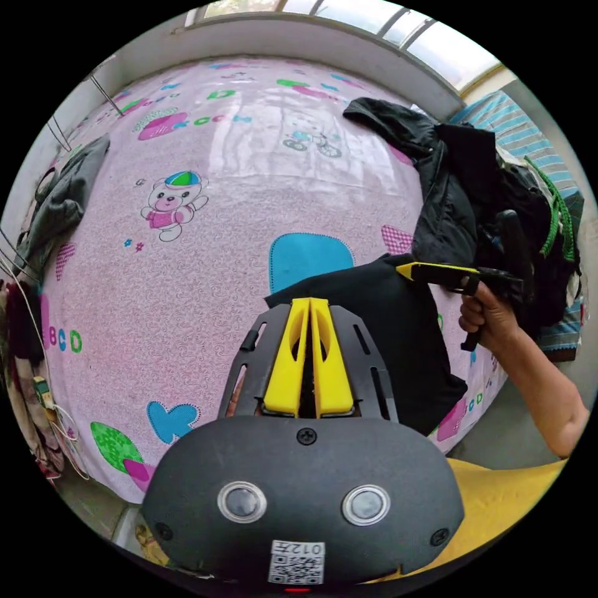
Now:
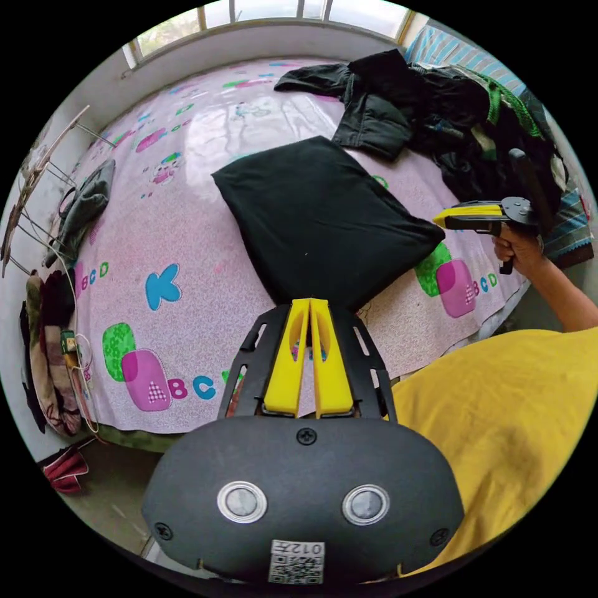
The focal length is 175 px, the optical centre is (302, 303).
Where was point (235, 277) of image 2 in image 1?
hidden
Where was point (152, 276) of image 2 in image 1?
[157, 405]
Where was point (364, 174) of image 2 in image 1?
[437, 327]
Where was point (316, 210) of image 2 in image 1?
hidden
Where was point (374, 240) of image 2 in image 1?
[418, 414]
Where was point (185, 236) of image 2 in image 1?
[205, 370]
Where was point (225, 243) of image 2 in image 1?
hidden
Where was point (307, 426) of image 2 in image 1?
on the gripper
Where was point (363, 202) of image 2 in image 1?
[425, 368]
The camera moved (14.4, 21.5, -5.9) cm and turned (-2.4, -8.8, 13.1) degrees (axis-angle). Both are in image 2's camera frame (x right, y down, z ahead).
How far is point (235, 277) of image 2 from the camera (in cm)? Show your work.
In image 1: hidden, so can't triangulate
Depth ≈ 26.1 cm
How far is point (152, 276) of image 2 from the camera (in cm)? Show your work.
In image 1: (157, 405)
Lens distortion: too large to triangulate
Depth ≈ 25.0 cm
